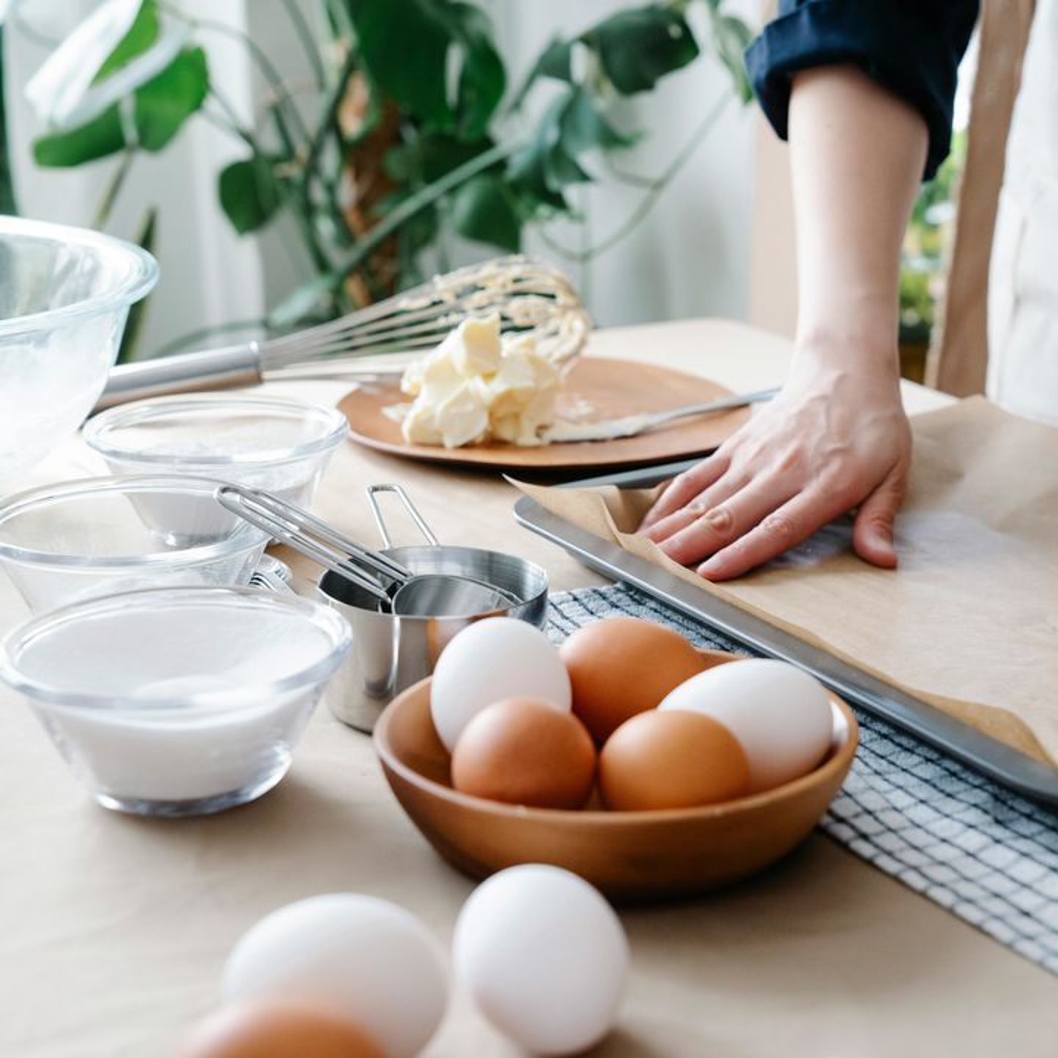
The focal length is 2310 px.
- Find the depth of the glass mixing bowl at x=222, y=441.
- About 108.8 centimeters.
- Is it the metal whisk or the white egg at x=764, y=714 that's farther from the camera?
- The metal whisk.
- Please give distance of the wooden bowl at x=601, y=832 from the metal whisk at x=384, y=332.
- About 76.5 centimeters.
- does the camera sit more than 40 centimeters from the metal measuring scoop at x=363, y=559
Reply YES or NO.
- YES.
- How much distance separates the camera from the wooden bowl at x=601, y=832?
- About 70.6 centimeters.
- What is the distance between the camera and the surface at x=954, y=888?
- About 76.0 centimeters.
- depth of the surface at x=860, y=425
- About 112.9 centimeters.
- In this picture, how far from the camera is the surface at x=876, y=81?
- About 121.0 centimeters.
